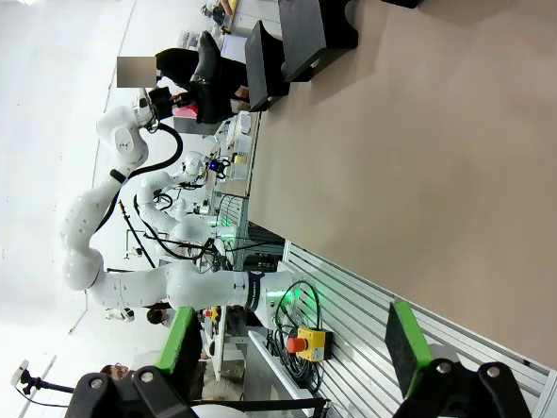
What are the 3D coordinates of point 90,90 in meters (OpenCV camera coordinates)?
(-2.852, -1.823, 4.441)

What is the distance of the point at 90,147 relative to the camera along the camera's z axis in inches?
175.91

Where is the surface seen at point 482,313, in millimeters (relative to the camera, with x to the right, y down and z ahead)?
(182, 93, 258)

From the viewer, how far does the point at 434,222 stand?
0.342 metres

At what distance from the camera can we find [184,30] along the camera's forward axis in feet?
16.556

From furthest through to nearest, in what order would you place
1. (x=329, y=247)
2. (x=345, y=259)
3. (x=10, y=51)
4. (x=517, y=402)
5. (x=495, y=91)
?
(x=10, y=51), (x=329, y=247), (x=345, y=259), (x=495, y=91), (x=517, y=402)

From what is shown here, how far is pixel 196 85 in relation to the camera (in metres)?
0.918

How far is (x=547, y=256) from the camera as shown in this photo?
0.203m

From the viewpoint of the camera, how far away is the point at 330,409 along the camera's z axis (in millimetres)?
721

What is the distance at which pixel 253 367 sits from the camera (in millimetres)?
1184

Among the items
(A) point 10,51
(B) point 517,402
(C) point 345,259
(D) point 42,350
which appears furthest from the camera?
(A) point 10,51

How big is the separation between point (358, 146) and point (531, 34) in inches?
12.94

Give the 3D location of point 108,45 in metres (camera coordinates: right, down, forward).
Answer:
(-2.691, -2.603, 4.529)

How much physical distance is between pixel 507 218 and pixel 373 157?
0.828 feet

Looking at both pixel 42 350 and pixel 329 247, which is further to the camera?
pixel 42 350

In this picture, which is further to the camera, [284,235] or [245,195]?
[245,195]

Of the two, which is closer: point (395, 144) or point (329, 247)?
point (395, 144)

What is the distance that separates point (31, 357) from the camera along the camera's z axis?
120.20 inches

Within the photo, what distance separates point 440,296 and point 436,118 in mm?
198

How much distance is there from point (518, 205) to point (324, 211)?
39.8 cm

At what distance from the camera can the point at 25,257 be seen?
13.161 feet

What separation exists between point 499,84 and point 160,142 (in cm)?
534.0

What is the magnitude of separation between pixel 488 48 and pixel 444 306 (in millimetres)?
267
